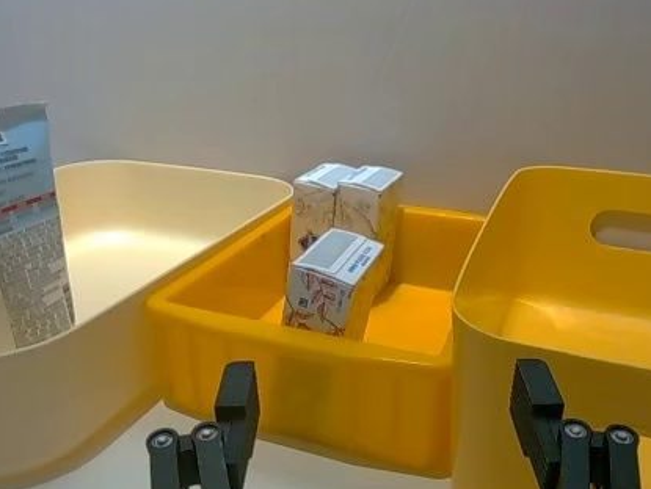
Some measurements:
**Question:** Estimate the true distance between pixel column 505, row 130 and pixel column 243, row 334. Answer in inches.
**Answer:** Around 11.0 in

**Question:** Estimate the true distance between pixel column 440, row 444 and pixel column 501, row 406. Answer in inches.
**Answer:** Around 3.9 in

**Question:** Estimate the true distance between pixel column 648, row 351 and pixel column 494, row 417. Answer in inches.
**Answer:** Around 10.7 in

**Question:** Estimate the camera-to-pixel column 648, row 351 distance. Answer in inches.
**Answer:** Around 17.5 in

